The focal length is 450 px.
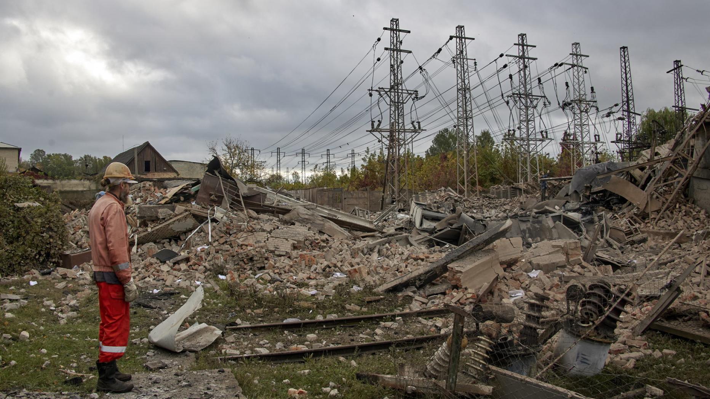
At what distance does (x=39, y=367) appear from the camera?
454cm

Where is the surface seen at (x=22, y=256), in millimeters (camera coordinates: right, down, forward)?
(-7180, 1241, 9805)

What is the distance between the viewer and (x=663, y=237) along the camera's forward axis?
1394cm

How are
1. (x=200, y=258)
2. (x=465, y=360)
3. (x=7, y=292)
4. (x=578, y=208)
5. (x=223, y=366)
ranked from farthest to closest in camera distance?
(x=578, y=208), (x=200, y=258), (x=7, y=292), (x=223, y=366), (x=465, y=360)

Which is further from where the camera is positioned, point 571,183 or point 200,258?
point 571,183

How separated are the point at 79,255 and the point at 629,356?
11.2 metres

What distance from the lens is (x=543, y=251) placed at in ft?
35.4

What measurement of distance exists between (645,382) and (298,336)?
427 cm

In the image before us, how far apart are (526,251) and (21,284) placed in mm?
11185

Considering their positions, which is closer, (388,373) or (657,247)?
(388,373)

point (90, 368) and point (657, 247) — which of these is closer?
point (90, 368)

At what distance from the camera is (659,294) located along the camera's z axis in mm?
6406

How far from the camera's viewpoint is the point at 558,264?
10.2 meters

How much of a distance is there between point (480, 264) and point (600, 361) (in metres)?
4.85

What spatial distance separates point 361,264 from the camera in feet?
36.6

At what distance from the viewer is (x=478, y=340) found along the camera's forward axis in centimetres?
442

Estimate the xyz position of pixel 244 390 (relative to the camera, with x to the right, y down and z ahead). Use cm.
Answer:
(-104, 181, 429)

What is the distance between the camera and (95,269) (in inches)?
154

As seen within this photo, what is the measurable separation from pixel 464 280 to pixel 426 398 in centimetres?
510

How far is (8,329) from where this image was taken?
17.8 ft

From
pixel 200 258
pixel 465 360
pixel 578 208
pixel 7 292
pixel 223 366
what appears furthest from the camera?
pixel 578 208

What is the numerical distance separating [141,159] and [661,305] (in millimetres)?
41916

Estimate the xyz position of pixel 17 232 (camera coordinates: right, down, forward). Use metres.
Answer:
(-7.35, 0.73, 9.90)
